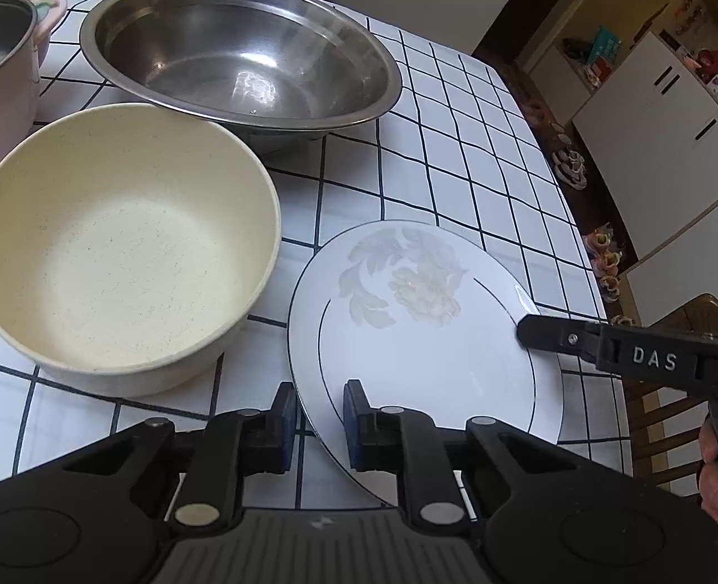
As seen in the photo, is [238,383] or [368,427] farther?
[238,383]

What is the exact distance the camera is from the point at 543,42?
90.39 inches

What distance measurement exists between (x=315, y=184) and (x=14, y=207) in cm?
16.3

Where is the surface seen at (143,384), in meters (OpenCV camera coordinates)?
(-0.067, 0.029, 0.117)

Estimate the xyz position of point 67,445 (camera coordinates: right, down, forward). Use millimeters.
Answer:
(-111, 60, 124)

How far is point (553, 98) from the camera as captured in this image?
2.275 metres

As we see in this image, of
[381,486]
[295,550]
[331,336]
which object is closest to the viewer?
[295,550]

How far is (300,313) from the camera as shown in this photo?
0.589 ft

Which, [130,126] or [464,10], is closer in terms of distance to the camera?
[130,126]

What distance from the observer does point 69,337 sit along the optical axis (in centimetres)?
14.3

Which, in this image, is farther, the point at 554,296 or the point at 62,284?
the point at 554,296

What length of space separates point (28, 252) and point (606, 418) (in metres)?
0.350

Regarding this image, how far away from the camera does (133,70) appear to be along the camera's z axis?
204 mm

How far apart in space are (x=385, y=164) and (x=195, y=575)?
261 mm

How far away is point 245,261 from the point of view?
0.534ft

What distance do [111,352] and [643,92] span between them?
237.7cm

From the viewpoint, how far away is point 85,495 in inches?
2.13

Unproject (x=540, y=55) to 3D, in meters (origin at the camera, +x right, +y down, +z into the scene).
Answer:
(1.291, -1.616, 2.357)

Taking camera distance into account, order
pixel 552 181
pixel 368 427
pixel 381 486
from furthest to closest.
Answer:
pixel 552 181
pixel 381 486
pixel 368 427

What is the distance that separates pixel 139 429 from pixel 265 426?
0.106 feet

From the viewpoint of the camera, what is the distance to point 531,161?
0.368m

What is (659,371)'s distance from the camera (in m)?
0.142

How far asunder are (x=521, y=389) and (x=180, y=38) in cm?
30.6
